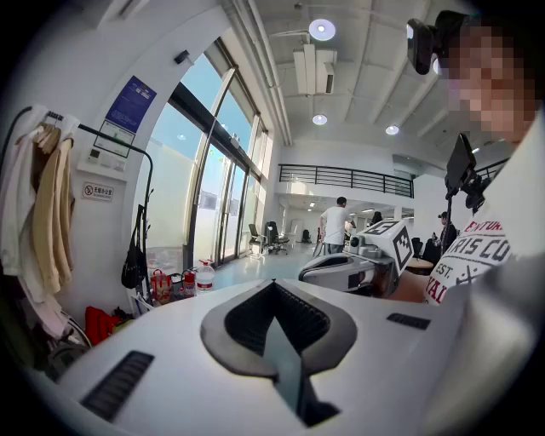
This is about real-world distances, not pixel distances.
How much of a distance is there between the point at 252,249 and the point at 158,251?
2.978 meters

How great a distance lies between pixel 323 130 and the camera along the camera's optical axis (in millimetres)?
4811

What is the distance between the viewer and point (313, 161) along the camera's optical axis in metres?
4.937

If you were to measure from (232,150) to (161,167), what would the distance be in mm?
1567

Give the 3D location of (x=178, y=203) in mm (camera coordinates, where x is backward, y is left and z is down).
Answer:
(-1561, 1326, -201)

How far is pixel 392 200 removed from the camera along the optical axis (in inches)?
163.05

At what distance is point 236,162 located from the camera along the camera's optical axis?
108.04 inches

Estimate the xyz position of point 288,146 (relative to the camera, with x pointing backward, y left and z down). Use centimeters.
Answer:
(-518.3, -66.2, -312.8)

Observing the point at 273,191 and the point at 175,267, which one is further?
the point at 273,191

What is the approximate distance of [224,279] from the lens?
2.050m

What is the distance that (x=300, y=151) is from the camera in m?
5.066

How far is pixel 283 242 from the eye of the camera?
4.466 metres

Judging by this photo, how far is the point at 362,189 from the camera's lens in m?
4.484

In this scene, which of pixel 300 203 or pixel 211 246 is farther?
pixel 300 203

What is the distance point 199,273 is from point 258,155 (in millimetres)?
3817

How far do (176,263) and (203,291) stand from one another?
0.641 meters

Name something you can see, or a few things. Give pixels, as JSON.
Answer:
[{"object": "person", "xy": [338, 226]}, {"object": "dark metal coat rack", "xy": [150, 174]}, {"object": "black bag", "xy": [131, 261]}]

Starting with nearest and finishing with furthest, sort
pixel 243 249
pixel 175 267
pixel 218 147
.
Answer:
pixel 175 267 < pixel 218 147 < pixel 243 249
